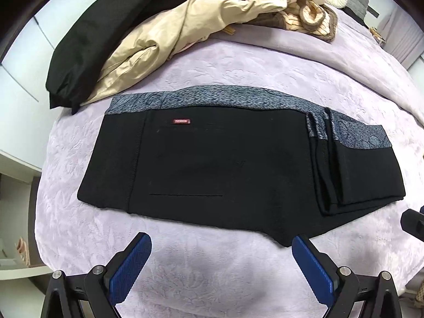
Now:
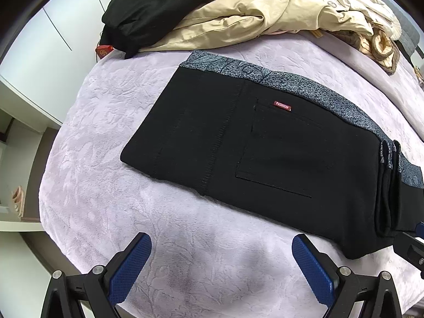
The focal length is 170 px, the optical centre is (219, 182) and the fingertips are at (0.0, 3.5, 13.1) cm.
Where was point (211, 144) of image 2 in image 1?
[128, 173]
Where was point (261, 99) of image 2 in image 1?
[163, 122]
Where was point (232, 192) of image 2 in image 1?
[149, 206]
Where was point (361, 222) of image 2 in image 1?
[289, 207]
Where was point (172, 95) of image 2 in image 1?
[102, 141]
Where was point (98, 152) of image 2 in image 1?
[66, 196]
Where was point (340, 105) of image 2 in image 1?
[244, 97]
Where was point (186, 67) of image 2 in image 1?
[109, 114]
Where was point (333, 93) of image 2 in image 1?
[233, 88]
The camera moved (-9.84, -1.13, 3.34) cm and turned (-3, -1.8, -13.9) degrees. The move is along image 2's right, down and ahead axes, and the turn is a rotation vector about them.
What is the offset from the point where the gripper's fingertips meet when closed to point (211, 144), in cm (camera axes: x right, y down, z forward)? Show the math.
Match in image 1: (128, 173)
Lens distortion: too large to triangulate
Estimated depth: about 17.2 cm
Right of the camera: about -0.8 cm
Down from the camera: about -4.0 cm
From the fingertips = (right, down, depth) - fingertips = (-0.8, -4.0, 17.2) - (0.0, 3.5, 13.1) = (-0.8, -7.5, 4.1) cm
Between the fingers? no
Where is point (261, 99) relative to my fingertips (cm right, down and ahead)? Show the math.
Match in image 1: (163, 122)
Lens distortion: too large to triangulate
Estimated depth: about 18.0 cm
Right of the camera: about 5.0 cm
Down from the camera: about -10.0 cm
From the fingertips = (right, down, depth) - fingertips = (5.0, -10.0, 18.0) - (0.0, 3.5, 13.1) = (5.0, -13.5, 4.9) cm
Between the fingers? no
